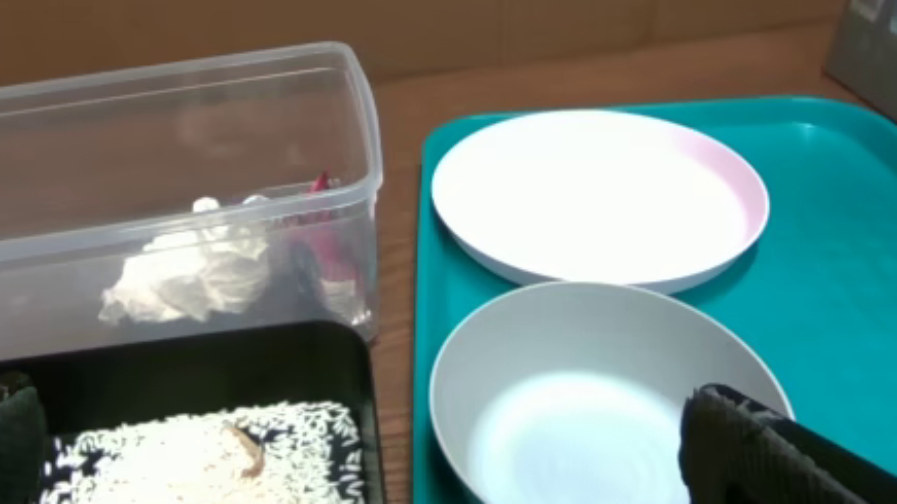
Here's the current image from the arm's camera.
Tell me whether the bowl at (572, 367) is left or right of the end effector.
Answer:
right
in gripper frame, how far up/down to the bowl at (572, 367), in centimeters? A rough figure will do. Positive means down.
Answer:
13
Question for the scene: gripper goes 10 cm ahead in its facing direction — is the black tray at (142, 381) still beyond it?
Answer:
yep
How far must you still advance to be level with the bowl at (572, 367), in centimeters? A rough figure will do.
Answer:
15
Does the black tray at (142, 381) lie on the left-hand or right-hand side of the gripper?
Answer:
left
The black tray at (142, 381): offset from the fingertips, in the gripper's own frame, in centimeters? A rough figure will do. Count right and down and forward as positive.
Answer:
-10, 13, 15
